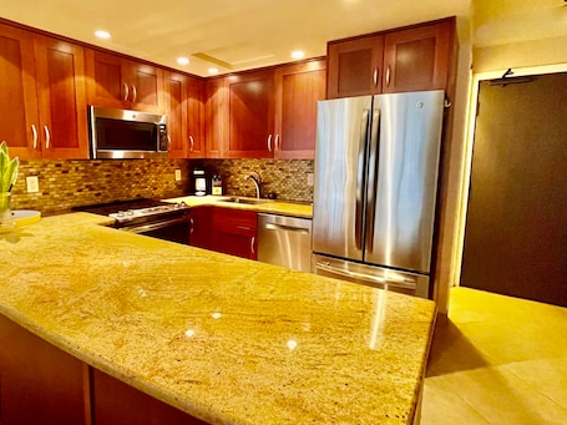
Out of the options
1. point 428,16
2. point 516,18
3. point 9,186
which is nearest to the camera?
point 9,186

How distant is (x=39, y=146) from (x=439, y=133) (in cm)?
268

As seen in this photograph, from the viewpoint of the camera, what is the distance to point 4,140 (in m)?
1.85

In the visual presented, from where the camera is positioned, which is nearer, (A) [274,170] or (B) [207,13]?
(B) [207,13]

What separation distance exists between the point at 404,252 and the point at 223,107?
226 centimetres

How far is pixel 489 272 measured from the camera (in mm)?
3573

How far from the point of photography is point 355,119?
7.74 ft

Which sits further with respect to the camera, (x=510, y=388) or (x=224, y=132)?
(x=224, y=132)

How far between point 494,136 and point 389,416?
11.3 feet

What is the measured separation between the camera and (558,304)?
3.37 meters

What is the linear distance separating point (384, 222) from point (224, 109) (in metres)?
2.03

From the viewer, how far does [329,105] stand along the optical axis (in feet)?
8.02

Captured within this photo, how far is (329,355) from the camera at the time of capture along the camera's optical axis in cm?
79

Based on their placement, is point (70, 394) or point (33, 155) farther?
point (33, 155)

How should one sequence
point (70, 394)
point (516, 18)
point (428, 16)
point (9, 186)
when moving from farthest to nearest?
1. point (516, 18)
2. point (428, 16)
3. point (9, 186)
4. point (70, 394)

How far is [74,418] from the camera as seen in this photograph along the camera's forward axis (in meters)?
1.03

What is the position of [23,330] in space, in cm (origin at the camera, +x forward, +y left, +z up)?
(117, 102, -46)

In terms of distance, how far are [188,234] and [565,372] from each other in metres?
2.93

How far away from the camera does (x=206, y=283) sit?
1158 mm

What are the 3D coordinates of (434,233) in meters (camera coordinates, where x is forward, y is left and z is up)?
(2.35, -0.99, -0.13)

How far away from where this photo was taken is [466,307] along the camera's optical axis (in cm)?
323

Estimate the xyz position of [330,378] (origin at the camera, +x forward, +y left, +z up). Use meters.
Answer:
(0.70, -0.09, -0.34)

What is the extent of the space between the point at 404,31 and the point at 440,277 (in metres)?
1.85
